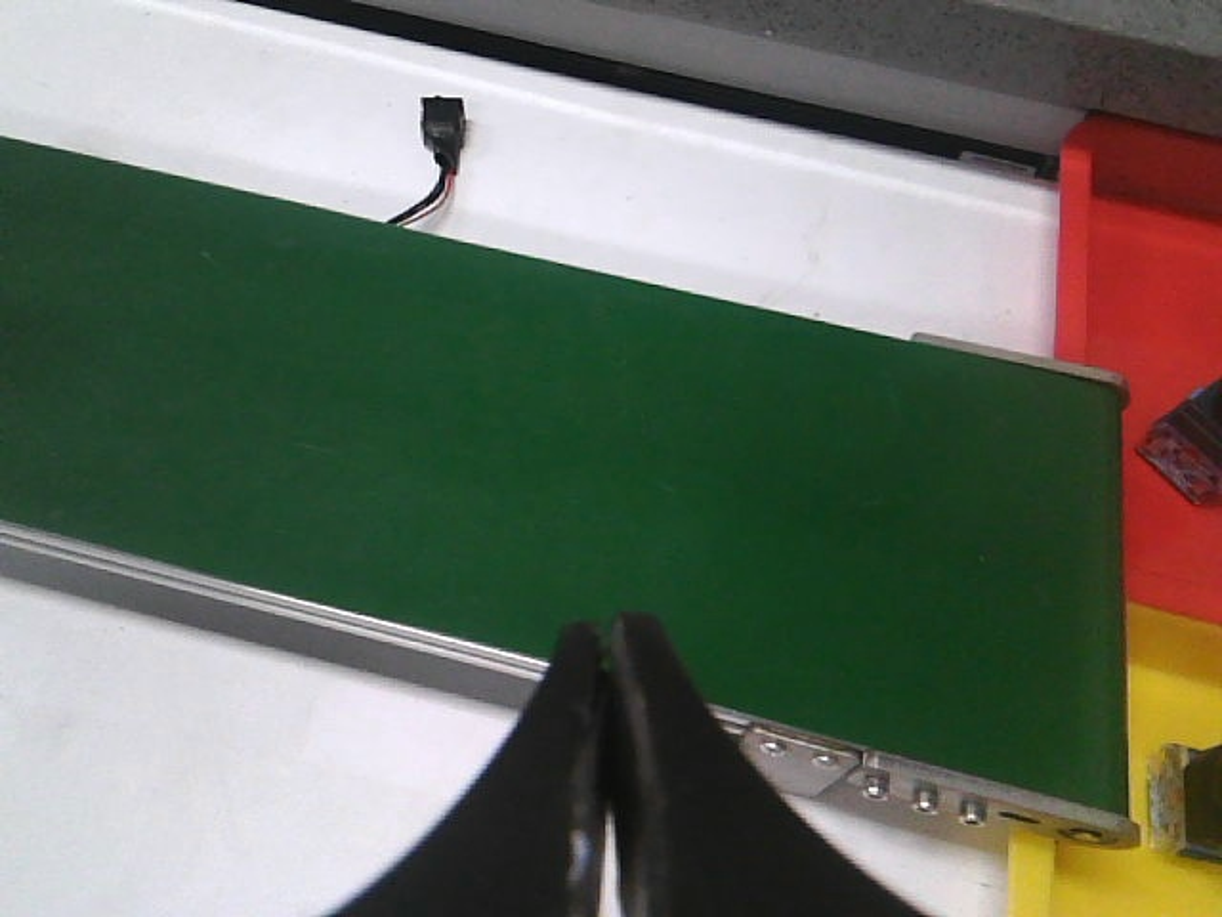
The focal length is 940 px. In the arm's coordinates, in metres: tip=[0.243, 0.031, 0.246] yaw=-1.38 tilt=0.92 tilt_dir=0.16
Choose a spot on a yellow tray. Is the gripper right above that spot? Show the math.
Yellow tray: at (1158, 700)
Spot straight below the gripper: (611, 877)
Error right in the image ~ 0.205 m
Error up in the image ~ 0.067 m
Image right, in the arm's axes = (cos(yaw), sin(yaw)) = (cos(-1.38), sin(-1.38)) = (0.190, -0.982)
Image up, in the arm's axes = (-sin(yaw), cos(yaw)) = (0.982, 0.190)
Move = error right * image right + error up * image up = 0.205 * (0.190, -0.982) + 0.067 * (0.982, 0.190) = (0.105, -0.189) m
New position = tip + move = (0.243, 0.031) + (0.105, -0.189) = (0.348, -0.158) m
Length of the move = sqrt(0.105**2 + (-0.189)**2) = 0.216 m
Lined up (within 0.02 m)? 0.216 >= 0.02, so no
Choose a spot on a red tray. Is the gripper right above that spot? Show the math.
Red tray: at (1140, 344)
Spot straight below the gripper: (611, 877)
Error right in the image ~ 0.244 m
Error up in the image ~ 0.226 m
Image right, in the arm's axes = (cos(yaw), sin(yaw)) = (cos(-1.38), sin(-1.38)) = (0.190, -0.982)
Image up, in the arm's axes = (-sin(yaw), cos(yaw)) = (0.982, 0.190)
Move = error right * image right + error up * image up = 0.244 * (0.190, -0.982) + 0.226 * (0.982, 0.190) = (0.268, -0.197) m
New position = tip + move = (0.243, 0.031) + (0.268, -0.197) = (0.511, -0.166) m
Length of the move = sqrt(0.268**2 + (-0.197)**2) = 0.333 m
Lined up (within 0.02 m)? 0.333 >= 0.02, so no
